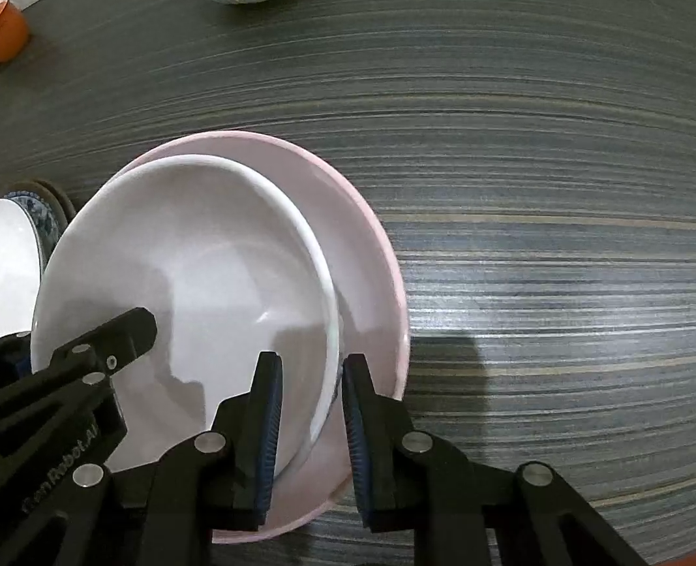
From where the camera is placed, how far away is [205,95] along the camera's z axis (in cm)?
23.3

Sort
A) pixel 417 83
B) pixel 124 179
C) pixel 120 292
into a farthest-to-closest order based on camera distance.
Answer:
1. pixel 417 83
2. pixel 120 292
3. pixel 124 179

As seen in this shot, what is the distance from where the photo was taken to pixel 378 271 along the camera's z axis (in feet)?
0.42

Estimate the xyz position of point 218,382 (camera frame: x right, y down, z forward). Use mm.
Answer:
(-55, 43, 165)

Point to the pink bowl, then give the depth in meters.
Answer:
(363, 277), 0.133 meters

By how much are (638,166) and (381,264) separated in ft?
0.58

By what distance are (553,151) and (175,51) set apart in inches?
10.51

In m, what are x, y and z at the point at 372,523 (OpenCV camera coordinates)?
(0.006, 0.046, 0.068)

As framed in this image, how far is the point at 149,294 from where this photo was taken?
0.16m

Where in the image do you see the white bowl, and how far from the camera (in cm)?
[194, 264], 16.1 cm

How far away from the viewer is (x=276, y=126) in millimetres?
219

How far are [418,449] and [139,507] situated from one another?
0.06 meters

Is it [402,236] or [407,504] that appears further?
[402,236]

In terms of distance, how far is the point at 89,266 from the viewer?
13.6cm

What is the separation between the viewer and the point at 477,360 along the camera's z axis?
0.589ft

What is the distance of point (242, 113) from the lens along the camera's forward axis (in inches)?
8.84

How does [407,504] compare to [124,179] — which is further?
[124,179]

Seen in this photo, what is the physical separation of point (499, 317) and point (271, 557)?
16.9 cm

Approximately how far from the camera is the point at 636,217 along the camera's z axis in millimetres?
177
